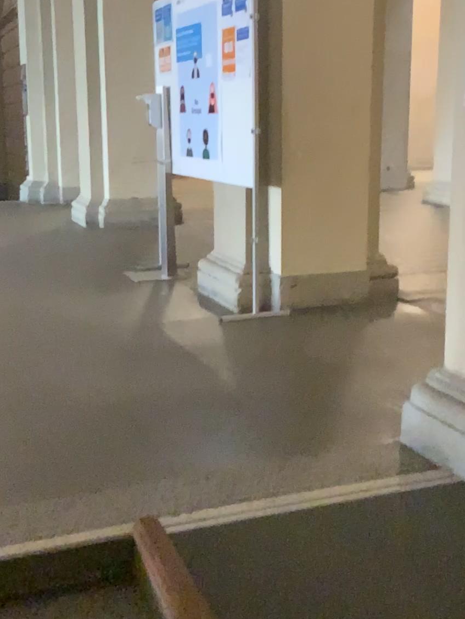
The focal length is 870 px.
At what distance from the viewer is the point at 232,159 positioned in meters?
4.80

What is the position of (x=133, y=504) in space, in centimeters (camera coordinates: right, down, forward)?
(-29, 57, 260)

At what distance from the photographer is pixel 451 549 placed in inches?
94.4

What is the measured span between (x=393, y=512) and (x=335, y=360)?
1.58 m

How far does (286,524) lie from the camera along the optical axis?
2490mm

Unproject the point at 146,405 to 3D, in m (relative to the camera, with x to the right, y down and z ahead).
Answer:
(-0.34, 0.38, 3.49)

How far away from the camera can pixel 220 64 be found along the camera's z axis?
4.71 m

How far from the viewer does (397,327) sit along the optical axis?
4695 mm

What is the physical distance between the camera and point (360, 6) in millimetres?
4893

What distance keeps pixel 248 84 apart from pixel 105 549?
9.69 ft

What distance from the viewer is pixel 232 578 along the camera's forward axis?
224 cm

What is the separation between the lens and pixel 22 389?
3.69m

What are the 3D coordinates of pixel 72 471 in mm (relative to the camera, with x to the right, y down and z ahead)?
(-517, 522, 2853)

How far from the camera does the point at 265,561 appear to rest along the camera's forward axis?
2312mm
